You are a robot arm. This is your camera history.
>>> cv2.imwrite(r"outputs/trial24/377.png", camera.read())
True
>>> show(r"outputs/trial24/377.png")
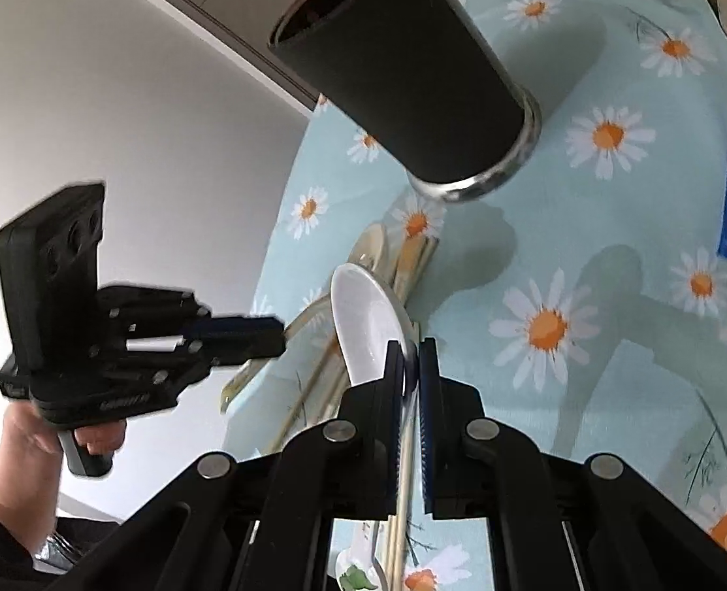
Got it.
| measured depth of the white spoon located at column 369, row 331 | 13.7cm. |
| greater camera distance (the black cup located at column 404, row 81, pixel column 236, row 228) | Pixel column 236, row 228. |
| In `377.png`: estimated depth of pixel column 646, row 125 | 19.0cm. |
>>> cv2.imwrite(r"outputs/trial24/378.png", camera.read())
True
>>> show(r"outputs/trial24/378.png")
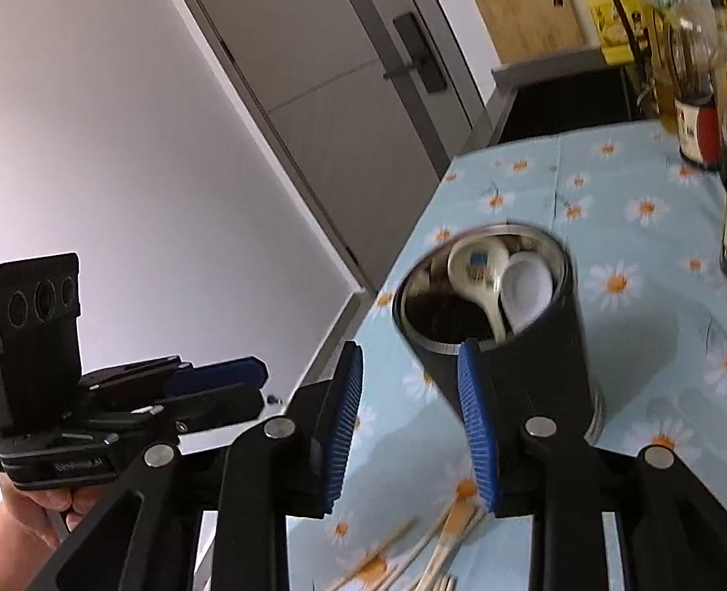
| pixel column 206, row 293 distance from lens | 145.2cm. |
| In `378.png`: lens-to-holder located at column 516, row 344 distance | 17.9cm. |
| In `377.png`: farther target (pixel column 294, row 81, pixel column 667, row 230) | Pixel column 294, row 81. |
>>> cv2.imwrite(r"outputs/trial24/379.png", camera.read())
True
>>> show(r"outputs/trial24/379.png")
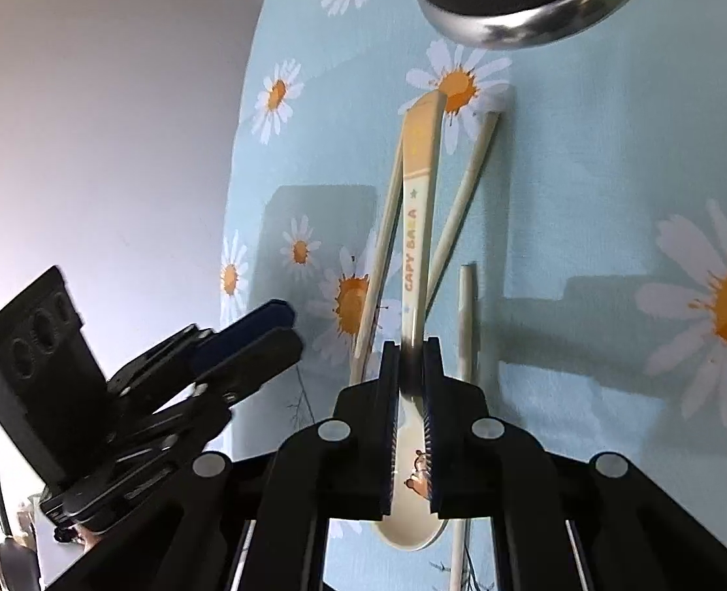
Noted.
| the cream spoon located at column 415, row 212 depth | 11.5cm. |
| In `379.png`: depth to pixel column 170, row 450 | 13.4cm. |
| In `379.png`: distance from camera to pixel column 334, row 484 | 7.3cm. |
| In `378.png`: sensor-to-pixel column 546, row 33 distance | 82.7cm. |
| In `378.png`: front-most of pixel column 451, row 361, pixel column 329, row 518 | Pixel column 451, row 361. |
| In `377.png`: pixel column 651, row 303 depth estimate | 16.8cm. |
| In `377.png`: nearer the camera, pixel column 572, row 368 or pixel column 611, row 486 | Pixel column 611, row 486. |
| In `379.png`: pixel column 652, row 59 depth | 8.6cm. |
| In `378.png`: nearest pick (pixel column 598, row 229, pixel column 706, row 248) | Pixel column 706, row 248. |
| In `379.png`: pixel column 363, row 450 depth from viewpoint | 7.9cm. |
